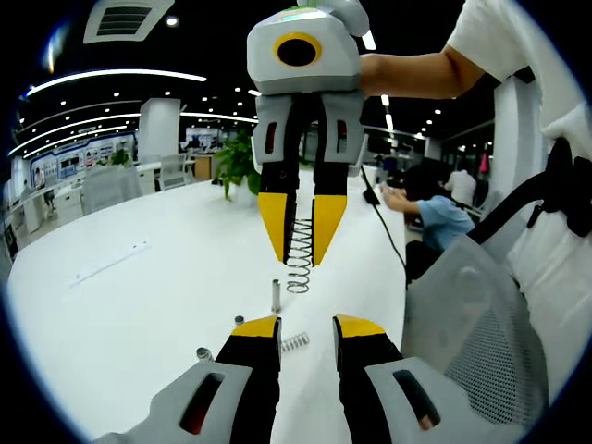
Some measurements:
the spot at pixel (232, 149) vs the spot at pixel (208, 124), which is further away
The spot at pixel (208, 124) is deeper.
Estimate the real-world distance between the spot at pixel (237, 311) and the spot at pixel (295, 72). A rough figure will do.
It comes to 31 centimeters.
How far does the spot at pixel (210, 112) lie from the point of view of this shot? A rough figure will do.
Roughly 504 centimeters.
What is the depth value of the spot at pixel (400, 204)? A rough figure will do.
Around 88 centimeters.
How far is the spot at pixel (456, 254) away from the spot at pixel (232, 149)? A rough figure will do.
roughly 73 centimeters
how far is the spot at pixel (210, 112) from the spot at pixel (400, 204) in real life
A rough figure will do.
Looks like 648 centimeters.
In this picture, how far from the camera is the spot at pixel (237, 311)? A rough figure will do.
Depth: 27 centimeters.
